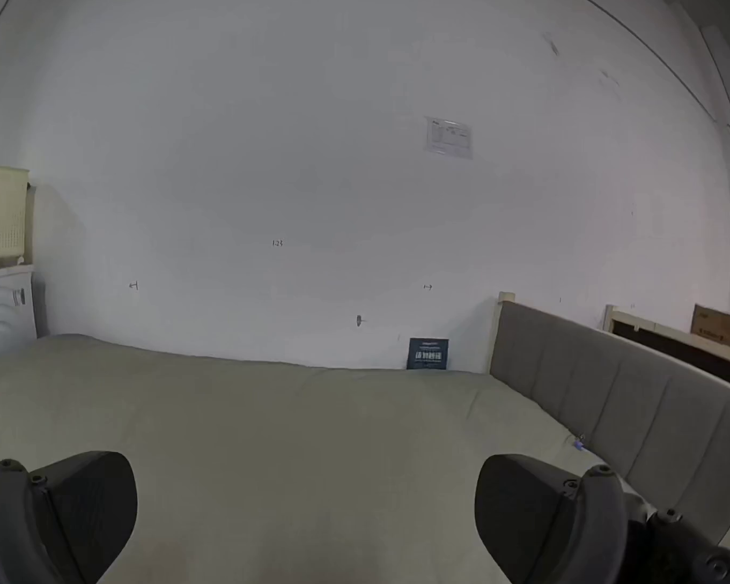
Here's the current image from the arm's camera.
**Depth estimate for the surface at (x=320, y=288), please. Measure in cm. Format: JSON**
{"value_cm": 117.4}

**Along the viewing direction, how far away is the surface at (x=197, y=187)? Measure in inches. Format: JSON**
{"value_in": 41.1}

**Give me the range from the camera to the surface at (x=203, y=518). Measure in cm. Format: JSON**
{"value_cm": 34.7}

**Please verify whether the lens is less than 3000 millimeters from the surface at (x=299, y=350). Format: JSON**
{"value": true}

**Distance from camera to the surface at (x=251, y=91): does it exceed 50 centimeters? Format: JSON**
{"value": true}

